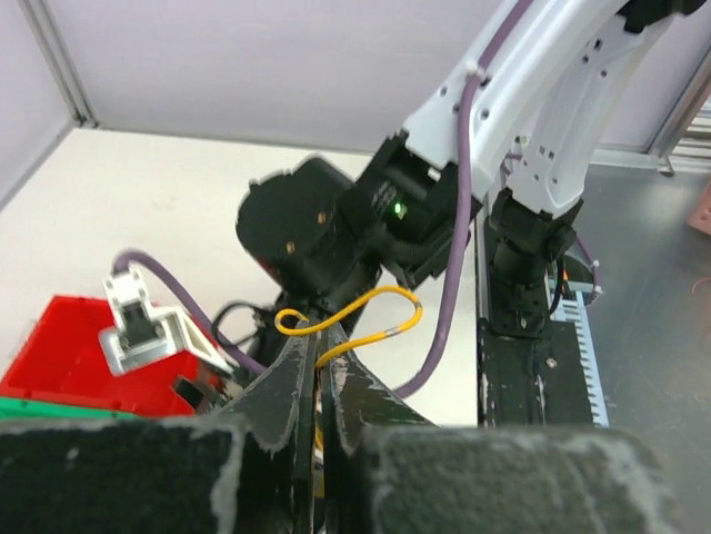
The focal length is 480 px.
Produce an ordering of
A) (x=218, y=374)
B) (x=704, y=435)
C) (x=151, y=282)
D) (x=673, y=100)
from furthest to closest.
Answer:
(x=673, y=100), (x=151, y=282), (x=704, y=435), (x=218, y=374)

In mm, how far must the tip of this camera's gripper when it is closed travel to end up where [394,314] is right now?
451

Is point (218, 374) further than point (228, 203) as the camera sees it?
No

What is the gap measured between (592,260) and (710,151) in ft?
1.218

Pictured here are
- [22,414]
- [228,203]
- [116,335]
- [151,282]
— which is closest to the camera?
[116,335]

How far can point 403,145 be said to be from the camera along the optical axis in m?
0.319

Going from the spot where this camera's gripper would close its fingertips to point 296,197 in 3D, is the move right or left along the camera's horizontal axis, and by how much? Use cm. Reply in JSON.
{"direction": "left", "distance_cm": 2.1}

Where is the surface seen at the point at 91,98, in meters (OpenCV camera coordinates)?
(-0.495, -0.316, 0.865)

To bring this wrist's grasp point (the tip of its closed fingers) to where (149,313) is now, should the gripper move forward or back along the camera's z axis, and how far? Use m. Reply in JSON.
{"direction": "forward", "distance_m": 0.109}

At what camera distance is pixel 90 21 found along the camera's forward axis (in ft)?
2.478

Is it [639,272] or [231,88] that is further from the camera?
[231,88]

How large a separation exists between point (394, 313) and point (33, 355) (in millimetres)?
398

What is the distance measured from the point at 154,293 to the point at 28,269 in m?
0.188

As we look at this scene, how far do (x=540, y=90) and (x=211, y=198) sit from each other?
525 mm

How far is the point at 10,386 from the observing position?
0.428m

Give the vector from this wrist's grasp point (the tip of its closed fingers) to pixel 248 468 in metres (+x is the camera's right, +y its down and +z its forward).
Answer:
(0.003, -0.003, -0.112)

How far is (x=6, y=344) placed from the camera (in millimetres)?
545

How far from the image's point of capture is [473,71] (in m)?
0.304

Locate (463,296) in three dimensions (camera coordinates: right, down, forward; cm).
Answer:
(13.6, 3.7, 61.7)

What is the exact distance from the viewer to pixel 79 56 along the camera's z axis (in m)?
0.803

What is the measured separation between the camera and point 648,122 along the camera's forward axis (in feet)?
2.601

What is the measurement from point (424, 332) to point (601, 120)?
0.286 m

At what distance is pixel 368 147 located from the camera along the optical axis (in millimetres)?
887

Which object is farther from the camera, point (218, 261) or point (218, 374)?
point (218, 261)

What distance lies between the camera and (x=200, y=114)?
2.851 ft

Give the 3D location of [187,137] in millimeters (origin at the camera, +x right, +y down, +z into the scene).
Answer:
(-320, -246, 891)

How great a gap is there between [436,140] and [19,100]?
29.89 inches
